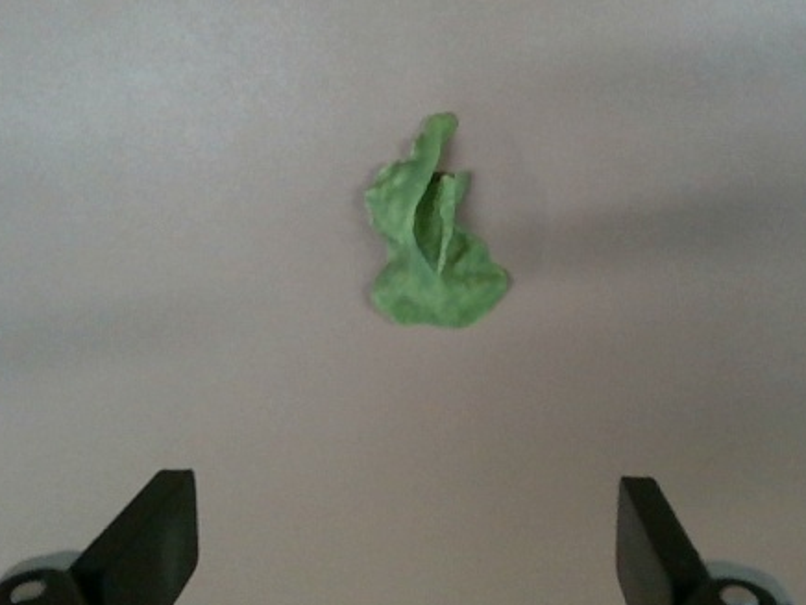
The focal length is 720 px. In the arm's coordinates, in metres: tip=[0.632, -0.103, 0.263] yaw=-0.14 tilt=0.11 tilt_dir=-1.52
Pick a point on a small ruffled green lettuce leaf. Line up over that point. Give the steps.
Small ruffled green lettuce leaf: pixel (440, 278)
Where the gripper would land: (425, 276)
Offset right in the image ≈ 0.008 m
Offset up in the image ≈ -0.002 m
Image right, in the arm's axes = (cos(yaw), sin(yaw)) = (cos(-0.14), sin(-0.14)) = (0.990, -0.140)
Image up, in the arm's axes = (-sin(yaw), cos(yaw)) = (0.140, 0.990)
Move = offset right · image right + offset up · image up = 0.008 · (0.990, -0.140) + (-0.002) · (0.140, 0.990) = (0.008, -0.003) m
New position = tip + move = (0.632, -0.103) + (0.008, -0.003) = (0.640, -0.106) m
Distance to move = √(0.008² + (-0.003)²) = 0.009 m
Lined up before the move (within 0.02 m)? 0.009 < 0.02, so yes
